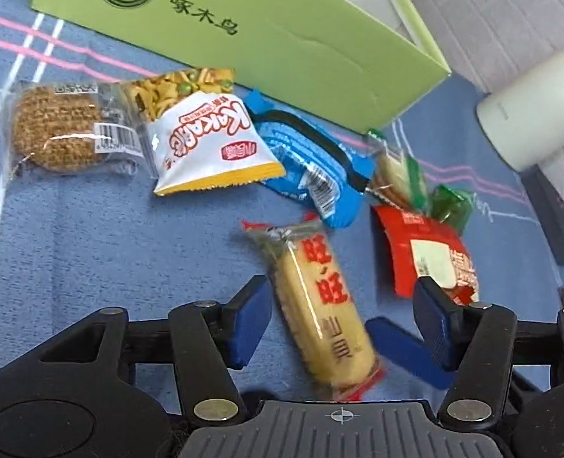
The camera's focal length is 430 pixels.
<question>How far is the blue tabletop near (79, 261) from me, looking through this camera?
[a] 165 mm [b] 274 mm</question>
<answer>[a] 165 mm</answer>
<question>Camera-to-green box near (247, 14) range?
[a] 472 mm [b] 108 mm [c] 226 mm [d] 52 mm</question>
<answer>[c] 226 mm</answer>
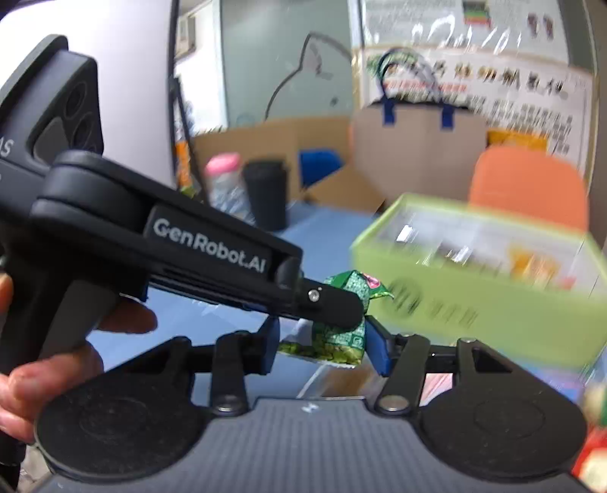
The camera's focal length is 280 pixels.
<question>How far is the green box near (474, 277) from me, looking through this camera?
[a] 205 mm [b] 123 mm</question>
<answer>[a] 205 mm</answer>
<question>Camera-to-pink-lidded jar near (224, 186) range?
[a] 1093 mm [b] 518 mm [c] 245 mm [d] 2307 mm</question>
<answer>[b] 518 mm</answer>
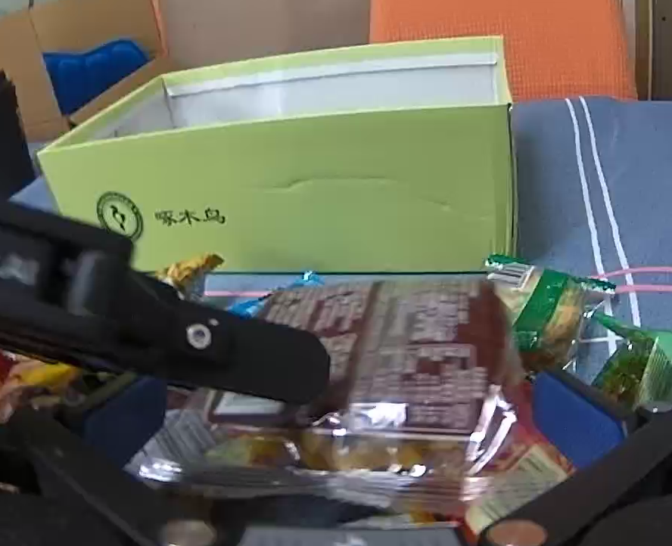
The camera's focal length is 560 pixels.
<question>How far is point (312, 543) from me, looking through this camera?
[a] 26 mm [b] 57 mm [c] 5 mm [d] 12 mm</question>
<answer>[b] 57 mm</answer>
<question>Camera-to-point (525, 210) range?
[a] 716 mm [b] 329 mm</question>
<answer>[b] 329 mm</answer>
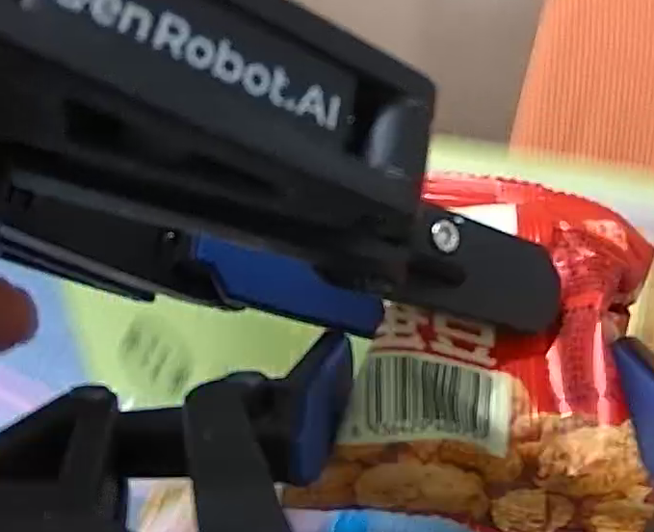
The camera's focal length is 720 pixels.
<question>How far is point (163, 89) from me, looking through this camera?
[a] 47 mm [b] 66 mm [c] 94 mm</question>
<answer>[b] 66 mm</answer>
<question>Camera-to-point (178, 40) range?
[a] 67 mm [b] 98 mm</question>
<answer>[a] 67 mm</answer>
